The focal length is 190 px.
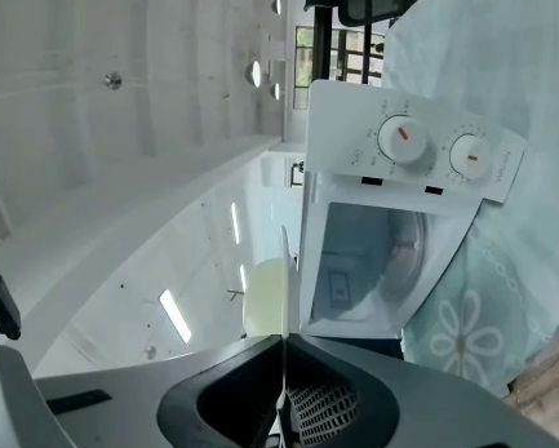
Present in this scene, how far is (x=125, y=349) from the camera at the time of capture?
7.143 ft

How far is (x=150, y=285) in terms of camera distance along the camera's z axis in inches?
112.08

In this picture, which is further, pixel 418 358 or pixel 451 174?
pixel 418 358

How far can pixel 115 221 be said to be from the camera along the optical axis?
3.729 feet

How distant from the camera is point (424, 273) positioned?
261mm

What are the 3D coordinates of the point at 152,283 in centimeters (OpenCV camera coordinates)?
(-215.5, 97.1, 290.5)

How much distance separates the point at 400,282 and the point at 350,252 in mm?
224

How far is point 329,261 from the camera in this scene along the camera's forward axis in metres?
0.546

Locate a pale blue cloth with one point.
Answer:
(551, 140)

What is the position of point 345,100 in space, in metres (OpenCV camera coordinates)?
(0.051, -0.100, 0.138)

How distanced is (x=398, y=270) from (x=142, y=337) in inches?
148.72

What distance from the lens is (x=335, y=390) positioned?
60mm

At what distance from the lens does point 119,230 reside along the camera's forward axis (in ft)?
3.486

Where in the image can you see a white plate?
[285,275]

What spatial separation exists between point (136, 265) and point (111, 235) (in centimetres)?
205.8

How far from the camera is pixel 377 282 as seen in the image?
1.398 feet

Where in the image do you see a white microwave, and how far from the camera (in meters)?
(435, 176), 0.159 meters

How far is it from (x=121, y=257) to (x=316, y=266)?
1357 mm

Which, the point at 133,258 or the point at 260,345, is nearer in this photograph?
the point at 260,345

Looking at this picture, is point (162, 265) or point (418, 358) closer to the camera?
point (418, 358)
